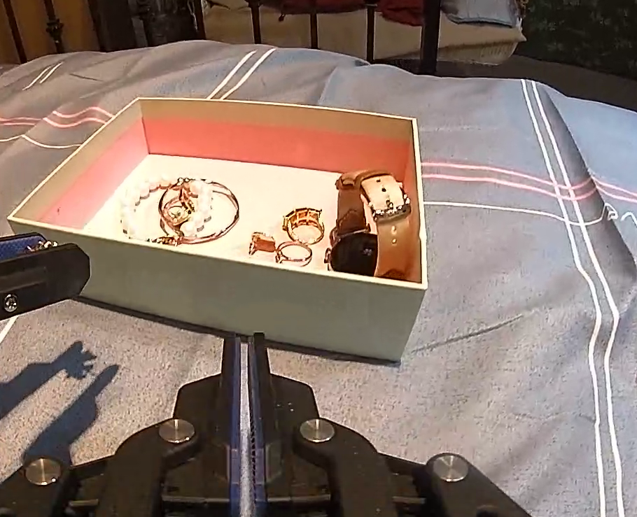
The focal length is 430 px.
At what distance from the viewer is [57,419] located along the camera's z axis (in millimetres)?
150

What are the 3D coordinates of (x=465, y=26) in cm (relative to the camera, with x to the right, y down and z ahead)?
(48.6, -69.6, 114.7)

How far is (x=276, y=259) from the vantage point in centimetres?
23.5

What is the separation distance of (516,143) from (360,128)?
0.505ft

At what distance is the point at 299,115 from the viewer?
0.273 m

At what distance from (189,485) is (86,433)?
4.42 inches

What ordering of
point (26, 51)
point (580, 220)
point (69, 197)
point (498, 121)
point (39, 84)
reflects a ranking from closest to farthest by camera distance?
1. point (69, 197)
2. point (580, 220)
3. point (498, 121)
4. point (39, 84)
5. point (26, 51)

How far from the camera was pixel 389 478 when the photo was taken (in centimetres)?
7.0

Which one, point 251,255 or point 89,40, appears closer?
point 251,255

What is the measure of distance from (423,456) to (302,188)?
0.616ft

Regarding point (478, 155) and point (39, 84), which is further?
point (39, 84)

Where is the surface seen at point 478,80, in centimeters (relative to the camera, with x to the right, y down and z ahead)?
(18.1, -18.7, 41.9)

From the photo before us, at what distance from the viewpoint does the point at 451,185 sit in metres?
0.286

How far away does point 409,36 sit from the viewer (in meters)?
1.154

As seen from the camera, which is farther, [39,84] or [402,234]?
[39,84]

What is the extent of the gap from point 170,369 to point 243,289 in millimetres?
49

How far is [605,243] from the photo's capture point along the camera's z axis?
0.237m

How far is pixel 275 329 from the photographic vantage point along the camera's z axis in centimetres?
18.6

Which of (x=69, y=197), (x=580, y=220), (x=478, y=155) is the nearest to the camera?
(x=69, y=197)

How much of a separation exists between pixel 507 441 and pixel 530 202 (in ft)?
0.585

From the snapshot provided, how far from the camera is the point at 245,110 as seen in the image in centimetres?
27.5

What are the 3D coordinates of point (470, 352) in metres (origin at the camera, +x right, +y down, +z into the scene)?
(0.071, 0.043, 0.186)

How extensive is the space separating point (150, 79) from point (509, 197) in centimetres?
33.1
